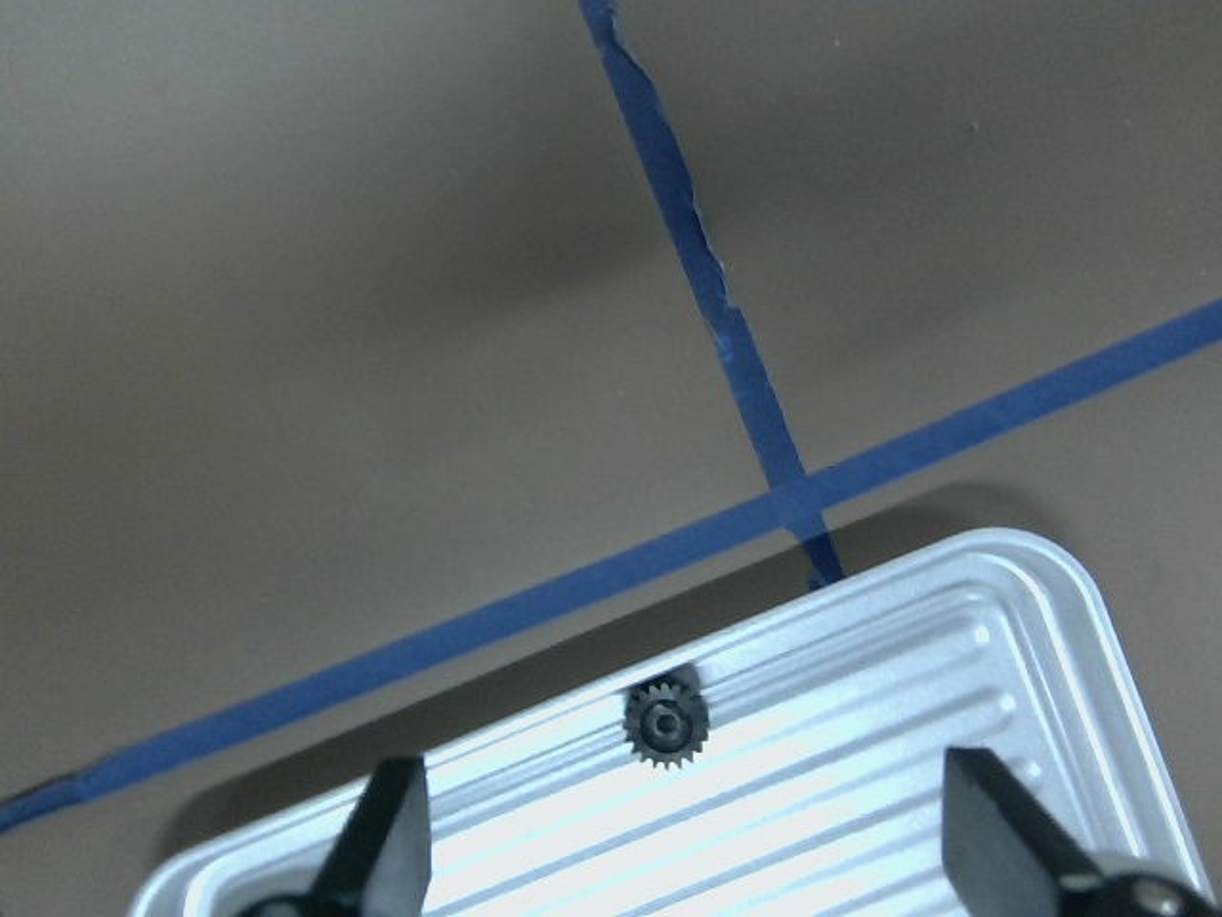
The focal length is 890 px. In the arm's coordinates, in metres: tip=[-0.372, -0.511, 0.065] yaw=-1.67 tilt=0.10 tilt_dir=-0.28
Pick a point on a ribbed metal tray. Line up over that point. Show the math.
Ribbed metal tray: pixel (978, 640)
Going straight down, the gripper lands at: (659, 688)
Error right in the image ≈ 0.083 m
Error up in the image ≈ 0.008 m
Image right, in the arm's axes = (cos(yaw), sin(yaw)) = (cos(-1.67), sin(-1.67)) = (-0.099, -0.995)
Image up, in the arm's axes = (-sin(yaw), cos(yaw)) = (0.995, -0.099)
Move = error right · image right + error up · image up = 0.083 · (-0.099, -0.995) + 0.008 · (0.995, -0.099) = (0.000, -0.083) m
Target = tip + move = (-0.372, -0.511) + (0.000, -0.083) = (-0.372, -0.594) m
Length of the move = √(0.000² + (-0.083)²) = 0.083 m
Lined up before the move (within 0.02 m)? 0.083 ≥ 0.02, so no
